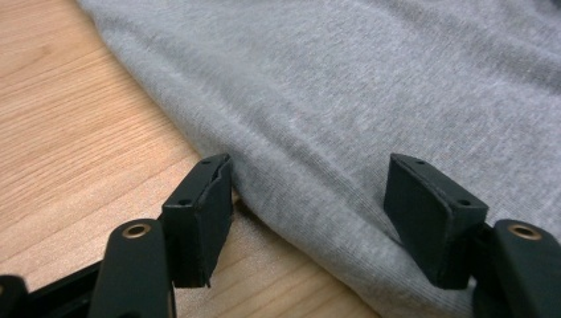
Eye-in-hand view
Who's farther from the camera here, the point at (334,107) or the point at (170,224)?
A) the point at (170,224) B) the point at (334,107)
B
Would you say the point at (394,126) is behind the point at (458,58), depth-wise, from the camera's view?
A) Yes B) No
B
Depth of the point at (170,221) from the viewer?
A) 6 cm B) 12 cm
A
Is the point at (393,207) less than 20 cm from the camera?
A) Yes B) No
A
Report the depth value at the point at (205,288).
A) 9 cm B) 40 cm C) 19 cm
A
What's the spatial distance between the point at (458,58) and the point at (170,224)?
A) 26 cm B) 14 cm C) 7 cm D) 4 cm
B
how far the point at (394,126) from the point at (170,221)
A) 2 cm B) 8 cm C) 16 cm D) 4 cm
B
